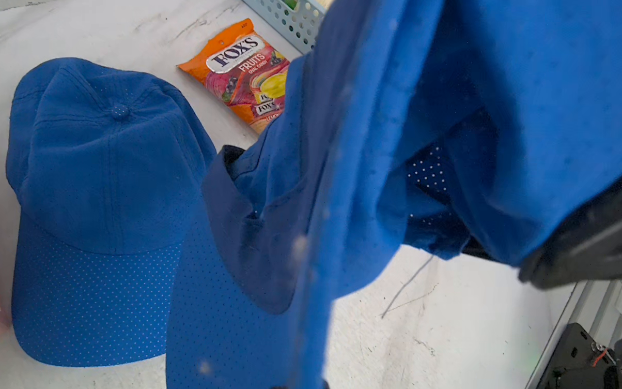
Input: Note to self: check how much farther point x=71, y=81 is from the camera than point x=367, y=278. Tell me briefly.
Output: By about 17.6 cm.
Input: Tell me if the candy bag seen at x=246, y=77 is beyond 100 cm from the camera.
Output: No
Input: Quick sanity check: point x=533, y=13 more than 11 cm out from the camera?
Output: No
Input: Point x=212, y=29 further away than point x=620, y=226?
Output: Yes
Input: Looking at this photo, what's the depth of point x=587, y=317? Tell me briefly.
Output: Roughly 51.7 cm.
